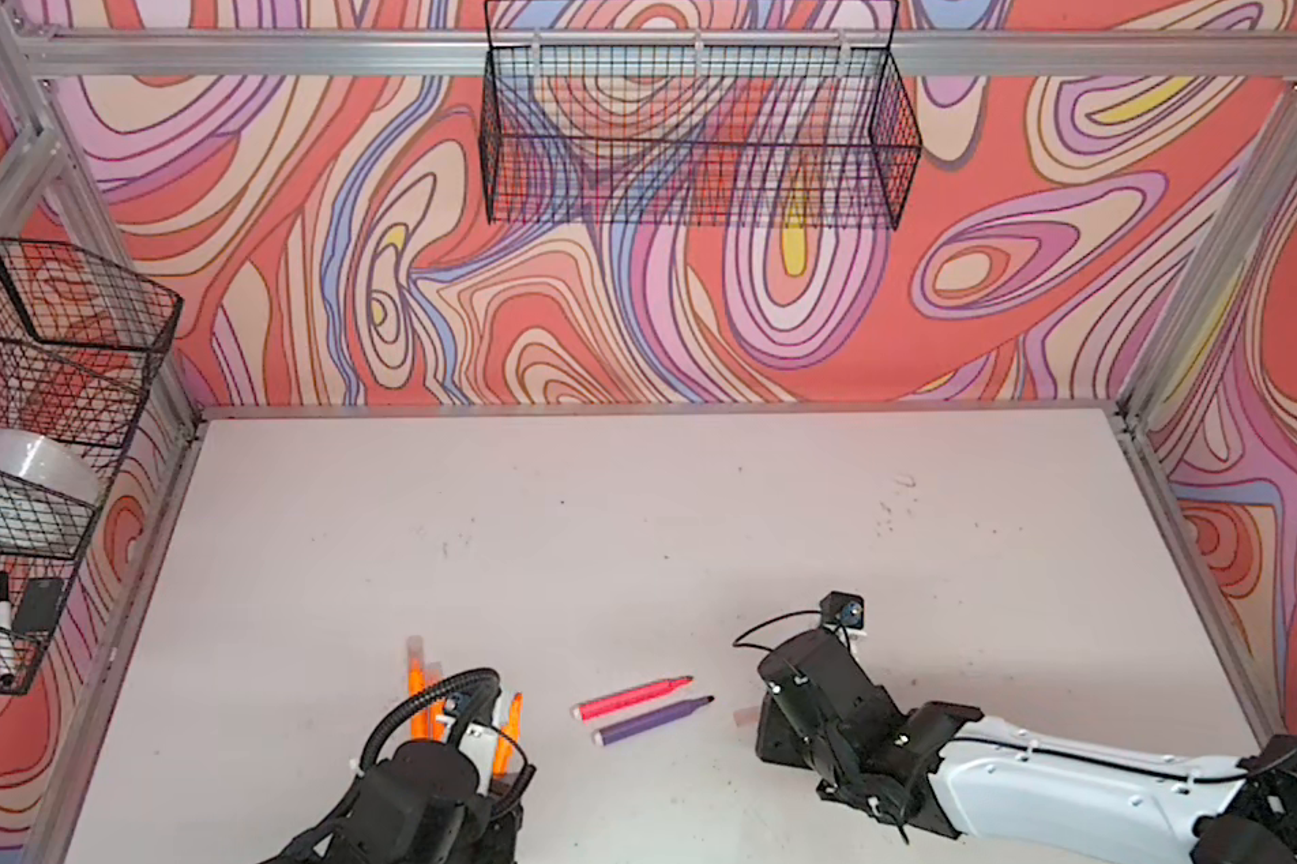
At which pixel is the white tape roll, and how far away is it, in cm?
(33, 468), 74.7 cm
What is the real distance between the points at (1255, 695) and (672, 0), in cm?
91.5
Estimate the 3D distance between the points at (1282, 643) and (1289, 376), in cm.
27.6
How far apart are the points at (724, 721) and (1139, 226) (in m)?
0.716
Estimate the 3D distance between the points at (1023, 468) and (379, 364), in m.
0.793
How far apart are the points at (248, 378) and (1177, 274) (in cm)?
111.2
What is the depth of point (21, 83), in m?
0.917
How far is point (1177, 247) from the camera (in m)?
1.124
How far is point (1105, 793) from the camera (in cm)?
53.6
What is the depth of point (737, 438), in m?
1.284
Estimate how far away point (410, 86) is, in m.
0.972
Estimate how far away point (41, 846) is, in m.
0.925
